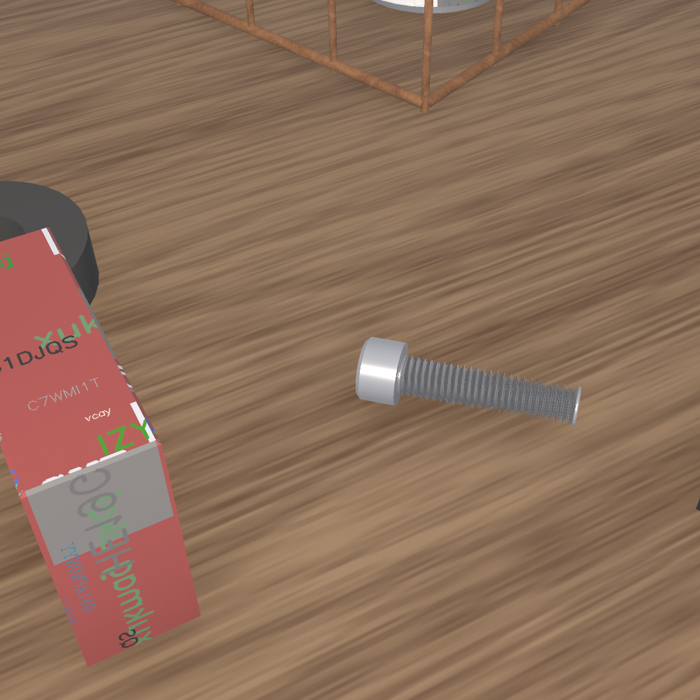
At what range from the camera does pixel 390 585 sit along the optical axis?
10.02 inches

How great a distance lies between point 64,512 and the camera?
7.93 inches

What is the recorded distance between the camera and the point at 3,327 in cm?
22.6

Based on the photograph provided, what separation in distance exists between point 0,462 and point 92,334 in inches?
3.20

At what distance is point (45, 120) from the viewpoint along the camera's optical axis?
41.3 cm

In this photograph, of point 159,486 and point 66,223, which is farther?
point 66,223

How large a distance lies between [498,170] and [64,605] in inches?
9.27

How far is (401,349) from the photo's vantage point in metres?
0.288

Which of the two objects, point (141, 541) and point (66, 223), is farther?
point (66, 223)

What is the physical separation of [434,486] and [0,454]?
4.84 inches

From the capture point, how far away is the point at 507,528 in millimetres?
266

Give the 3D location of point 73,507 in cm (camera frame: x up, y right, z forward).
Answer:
(-3.1, -5.5, 20.2)

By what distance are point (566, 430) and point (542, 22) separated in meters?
0.237

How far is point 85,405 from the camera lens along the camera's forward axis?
209mm

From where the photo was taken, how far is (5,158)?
15.48 inches

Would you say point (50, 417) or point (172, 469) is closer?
point (50, 417)

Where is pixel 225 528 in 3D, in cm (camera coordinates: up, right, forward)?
(-4.7, -3.3, 26.8)
